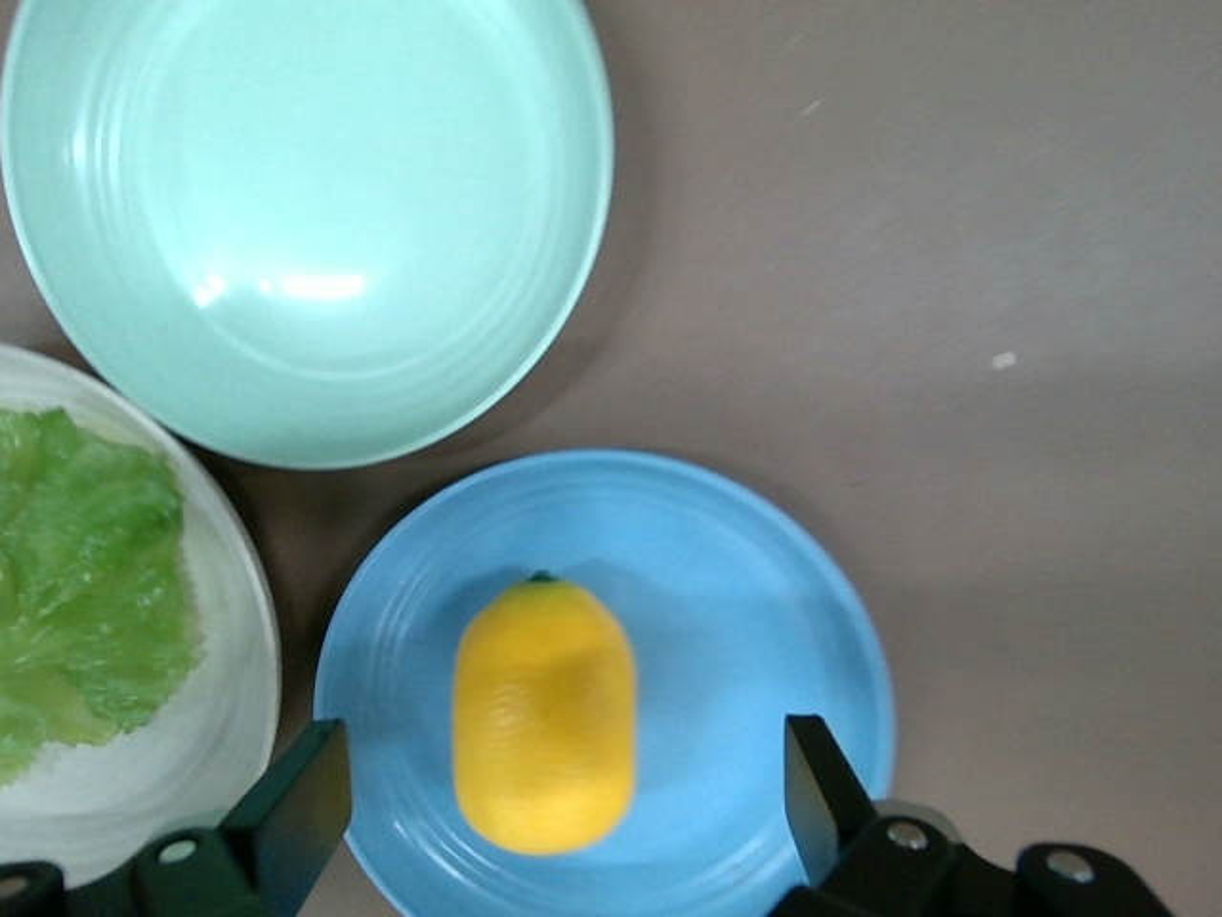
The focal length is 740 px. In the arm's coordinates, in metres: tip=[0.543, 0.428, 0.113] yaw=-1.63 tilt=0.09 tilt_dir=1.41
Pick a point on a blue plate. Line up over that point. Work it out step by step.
Blue plate: pixel (764, 593)
Where the gripper would land: (598, 626)
Offset right in the picture ~ 0.055 m
Offset up in the picture ~ 0.004 m
Picture right, in the arm's axes = (cos(yaw), sin(yaw)) = (cos(-1.63), sin(-1.63)) = (-0.059, -0.998)
Picture up, in the arm's axes = (-sin(yaw), cos(yaw)) = (0.998, -0.059)
Move = offset right * picture right + offset up * picture up = 0.055 * (-0.059, -0.998) + 0.004 * (0.998, -0.059) = (0.001, -0.055) m
New position = tip + move = (0.543, 0.428) + (0.001, -0.055) = (0.544, 0.373) m
Length of the move = sqrt(0.001**2 + (-0.055)**2) = 0.055 m
Lined up to begin with (within 0.02 m)? 0.055 >= 0.02, so no
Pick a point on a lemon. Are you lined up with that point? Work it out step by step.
Lemon: pixel (545, 715)
Where the gripper would land: (598, 626)
Offset right in the picture ~ -0.015 m
Offset up in the picture ~ -0.021 m
Picture right, in the arm's axes = (cos(yaw), sin(yaw)) = (cos(-1.63), sin(-1.63)) = (-0.059, -0.998)
Picture up, in the arm's axes = (-sin(yaw), cos(yaw)) = (0.998, -0.059)
Move = offset right * picture right + offset up * picture up = -0.015 * (-0.059, -0.998) + (-0.021) * (0.998, -0.059) = (-0.020, 0.016) m
New position = tip + move = (0.543, 0.428) + (-0.020, 0.016) = (0.523, 0.444) m
Length of the move = sqrt((-0.020)**2 + 0.016**2) = 0.026 m
Lined up (within 0.02 m)? 0.026 >= 0.02, so no
